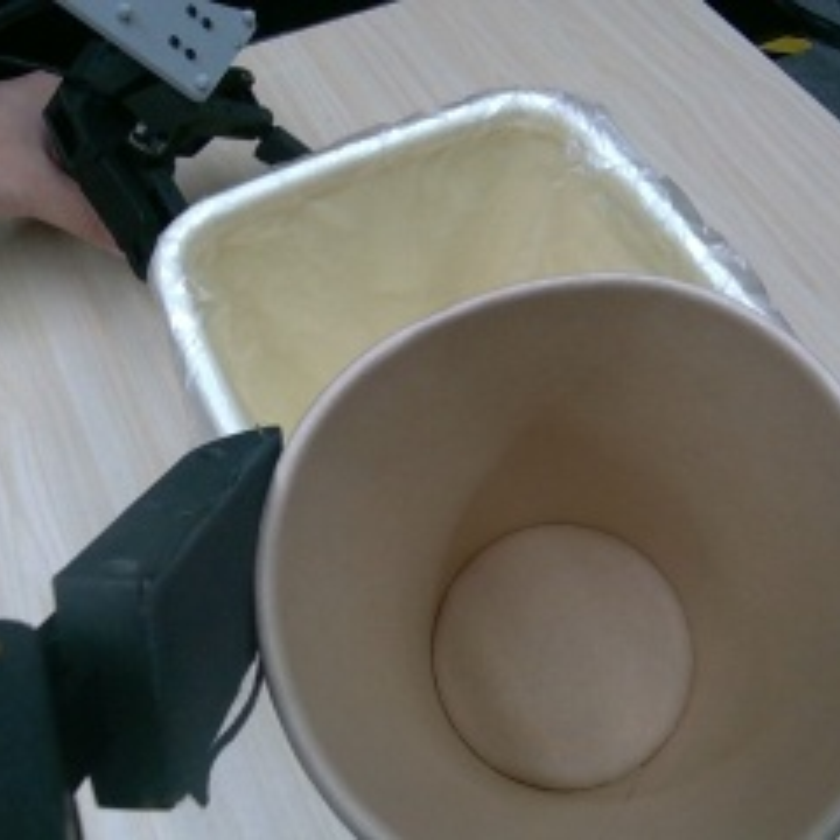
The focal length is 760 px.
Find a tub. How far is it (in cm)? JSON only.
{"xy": [439, 211], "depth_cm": 29.9}
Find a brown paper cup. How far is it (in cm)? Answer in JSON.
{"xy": [582, 579], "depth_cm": 14.7}
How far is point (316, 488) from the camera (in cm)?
8.5
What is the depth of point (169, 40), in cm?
30.8
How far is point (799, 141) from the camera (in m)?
0.486
